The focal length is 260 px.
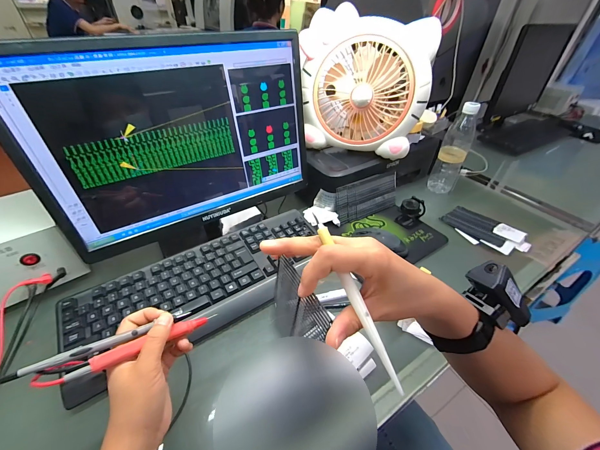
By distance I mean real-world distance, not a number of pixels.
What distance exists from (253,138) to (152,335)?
360 mm

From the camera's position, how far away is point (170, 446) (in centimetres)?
29.1

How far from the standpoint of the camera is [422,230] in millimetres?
600

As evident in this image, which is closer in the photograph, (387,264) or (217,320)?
(387,264)

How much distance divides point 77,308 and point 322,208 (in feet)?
1.552

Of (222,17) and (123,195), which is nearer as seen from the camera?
(123,195)

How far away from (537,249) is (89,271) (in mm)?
935

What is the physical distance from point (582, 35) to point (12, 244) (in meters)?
2.453

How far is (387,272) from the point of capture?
20.5 cm

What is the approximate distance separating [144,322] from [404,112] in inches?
22.44

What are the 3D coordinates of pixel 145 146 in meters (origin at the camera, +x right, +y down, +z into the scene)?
(-0.238, -0.122, 0.397)

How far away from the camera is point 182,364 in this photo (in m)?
0.349

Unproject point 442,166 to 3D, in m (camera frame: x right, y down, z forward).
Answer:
(0.389, -0.159, 0.699)

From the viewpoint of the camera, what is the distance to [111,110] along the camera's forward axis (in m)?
0.768

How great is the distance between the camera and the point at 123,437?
0.230 metres

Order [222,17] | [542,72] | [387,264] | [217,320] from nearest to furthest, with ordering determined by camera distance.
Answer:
[387,264]
[217,320]
[542,72]
[222,17]

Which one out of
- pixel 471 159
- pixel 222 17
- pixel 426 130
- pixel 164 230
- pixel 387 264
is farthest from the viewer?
pixel 222 17

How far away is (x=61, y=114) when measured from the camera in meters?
0.727

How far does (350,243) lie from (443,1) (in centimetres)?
83.6

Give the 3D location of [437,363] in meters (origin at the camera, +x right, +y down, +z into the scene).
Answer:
(0.195, 0.197, 0.365)

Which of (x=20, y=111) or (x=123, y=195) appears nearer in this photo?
(x=20, y=111)

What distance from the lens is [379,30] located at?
47.1 cm

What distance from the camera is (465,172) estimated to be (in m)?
0.843
